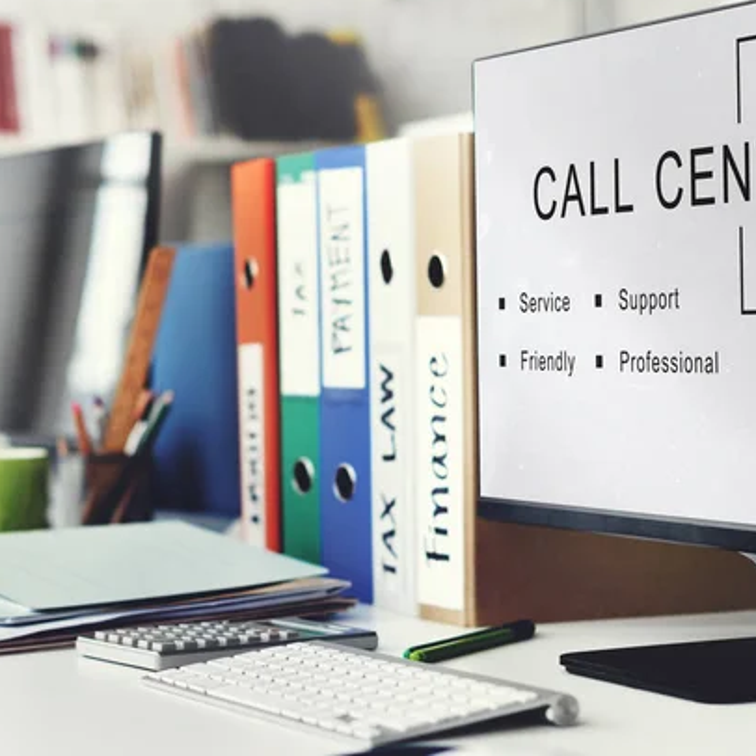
### I need to know if the binder @ [449, 462] is closer than 0.9 m to the camera. Answer yes or no.
no

### Depth reading at the blue binder @ [345, 367]? Reply in plain English.
1.7 m from the camera.

### From the camera, how far is the white keyboard @ [356, 691]? Reply in plain English.
Close to 1.3 m.

### From the camera's point of view, is the red binder @ [257, 352] more than 4.1 m away? Answer yes or no.
no

### Estimate the camera's range to the point at [710, 211]. Reply in plain English.
It's about 1.4 m away.

### Tell me the distance from the camera to the green binder @ [297, 356]. Reply in plain English.
Its depth is about 1.8 m.

### how far away is the point at [79, 585] from the camera in this shot
Reply in plain English.
Somewhere near 1.6 m.

### Which is the closer of the two, the point at [88, 248] or the point at [432, 354]? Reply in plain English.
The closer one is the point at [432, 354].

